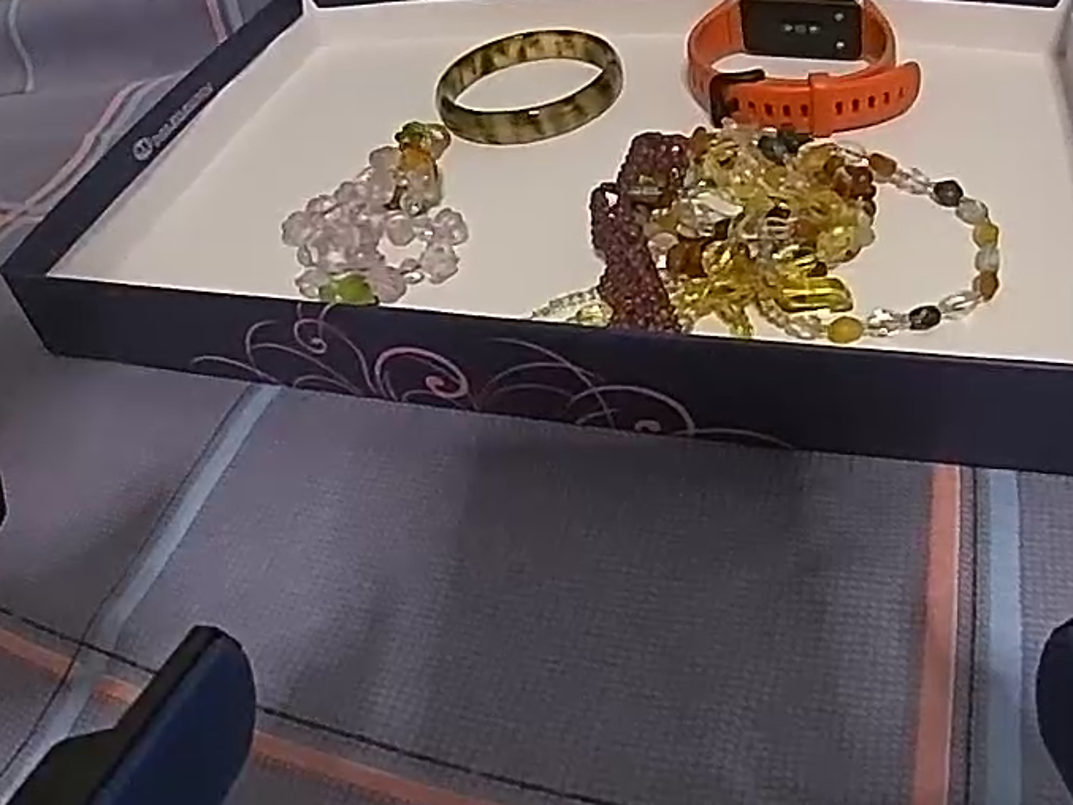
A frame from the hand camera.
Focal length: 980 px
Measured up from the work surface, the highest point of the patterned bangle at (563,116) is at 0.7 inches.
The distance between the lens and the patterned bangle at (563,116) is 11.5 inches.
